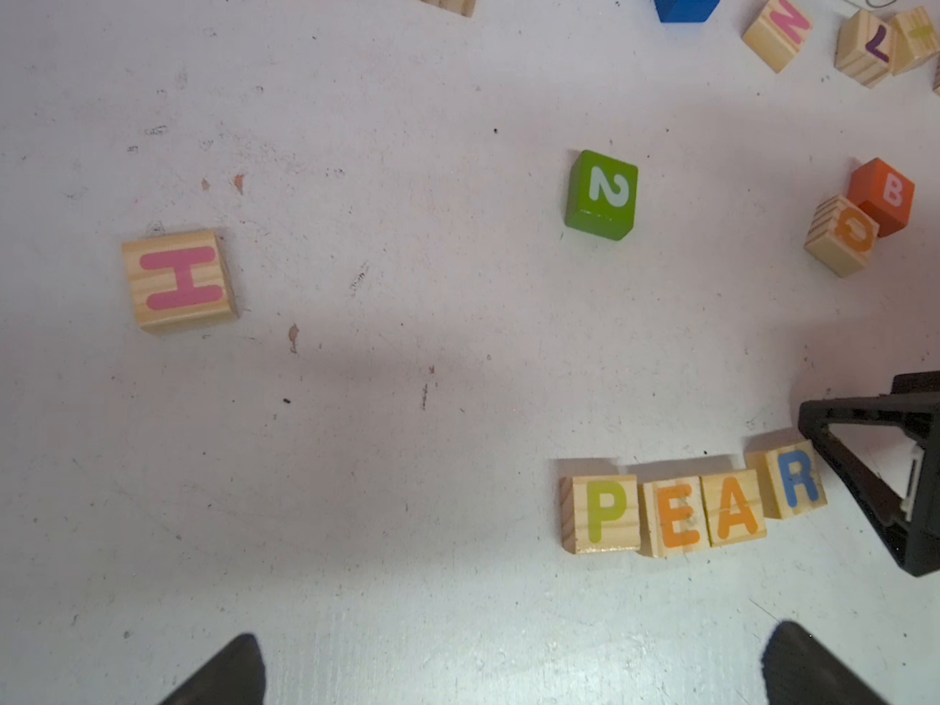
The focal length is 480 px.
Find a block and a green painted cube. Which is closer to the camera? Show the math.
Block: at (175, 268), depth ≈ 17.1 cm
Green painted cube: at (600, 211), depth ≈ 22.0 cm
Depths: 17.1 < 22.0
Answer: block
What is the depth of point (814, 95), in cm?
28.9
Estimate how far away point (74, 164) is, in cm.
18.1
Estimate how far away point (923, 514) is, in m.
0.184
